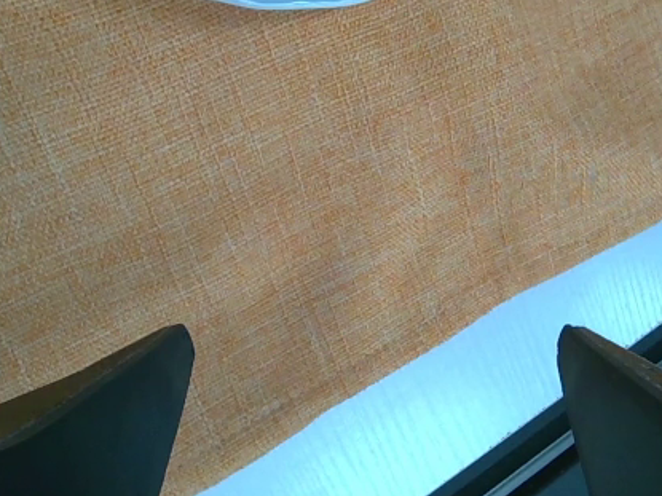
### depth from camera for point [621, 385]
Looks like 0.107m.

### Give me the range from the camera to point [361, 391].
It's about 0.258m away.

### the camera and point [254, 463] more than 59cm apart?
no

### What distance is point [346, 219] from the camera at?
Approximately 0.237m.

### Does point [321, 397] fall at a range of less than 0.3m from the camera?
yes

